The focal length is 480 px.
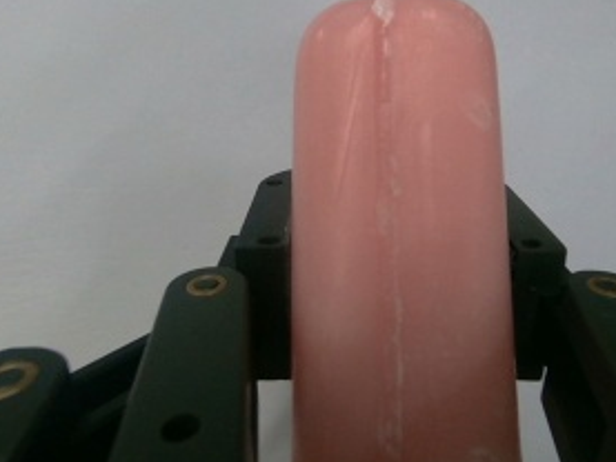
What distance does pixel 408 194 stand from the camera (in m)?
0.069

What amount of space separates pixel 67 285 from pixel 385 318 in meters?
0.111

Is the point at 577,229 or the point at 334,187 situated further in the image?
the point at 577,229

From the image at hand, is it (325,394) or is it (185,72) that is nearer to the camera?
(325,394)

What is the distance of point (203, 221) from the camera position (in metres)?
0.149

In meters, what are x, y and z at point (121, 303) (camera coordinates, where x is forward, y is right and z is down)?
(0.144, -0.053, 0.021)

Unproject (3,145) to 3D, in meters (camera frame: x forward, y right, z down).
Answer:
(0.155, -0.093, -0.026)

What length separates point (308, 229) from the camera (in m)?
0.075

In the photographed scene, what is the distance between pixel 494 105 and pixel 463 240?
0.078ft

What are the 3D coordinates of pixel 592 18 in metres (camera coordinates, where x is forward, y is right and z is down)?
(0.166, 0.104, -0.078)

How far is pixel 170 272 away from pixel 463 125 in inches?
4.01

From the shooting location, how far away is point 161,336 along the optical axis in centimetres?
6.7

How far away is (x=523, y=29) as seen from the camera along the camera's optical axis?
6.45 inches

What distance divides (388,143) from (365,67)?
0.041 feet

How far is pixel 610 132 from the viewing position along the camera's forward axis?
0.511ft

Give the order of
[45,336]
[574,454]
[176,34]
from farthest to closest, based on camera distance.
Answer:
[176,34] → [45,336] → [574,454]

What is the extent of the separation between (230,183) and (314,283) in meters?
0.086

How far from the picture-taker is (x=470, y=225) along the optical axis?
6.9 centimetres

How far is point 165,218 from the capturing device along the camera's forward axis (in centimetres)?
14.9

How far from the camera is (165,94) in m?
0.158

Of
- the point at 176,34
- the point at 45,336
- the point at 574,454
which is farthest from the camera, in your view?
the point at 176,34

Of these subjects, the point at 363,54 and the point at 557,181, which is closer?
the point at 363,54
